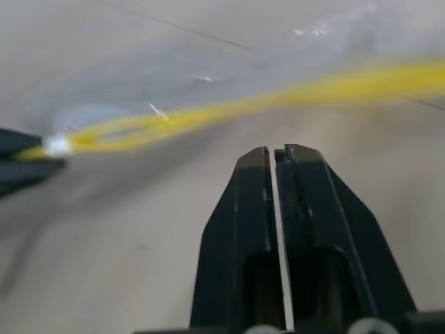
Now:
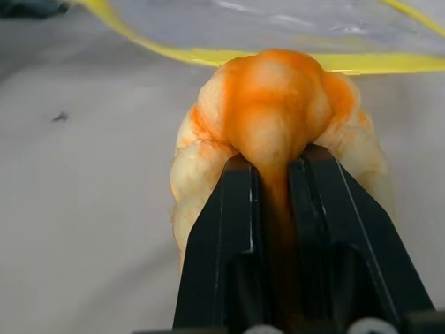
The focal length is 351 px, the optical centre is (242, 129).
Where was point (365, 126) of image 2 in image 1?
moved
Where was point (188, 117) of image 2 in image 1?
moved
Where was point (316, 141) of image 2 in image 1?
moved
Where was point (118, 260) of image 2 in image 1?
out of view
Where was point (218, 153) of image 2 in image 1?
moved
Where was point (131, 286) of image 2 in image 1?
out of view
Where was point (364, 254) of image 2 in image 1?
on the gripper
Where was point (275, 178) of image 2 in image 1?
moved
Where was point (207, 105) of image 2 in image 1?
moved
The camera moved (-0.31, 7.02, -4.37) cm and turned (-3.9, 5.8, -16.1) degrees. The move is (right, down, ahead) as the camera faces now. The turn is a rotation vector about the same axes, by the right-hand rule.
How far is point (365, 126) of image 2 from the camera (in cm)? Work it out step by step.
Same point in image 1: it moved, so can't triangulate
Estimated depth ≈ 10.0 cm
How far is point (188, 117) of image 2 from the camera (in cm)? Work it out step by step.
Same point in image 1: it moved, so can't triangulate
Estimated depth ≈ 10.5 cm
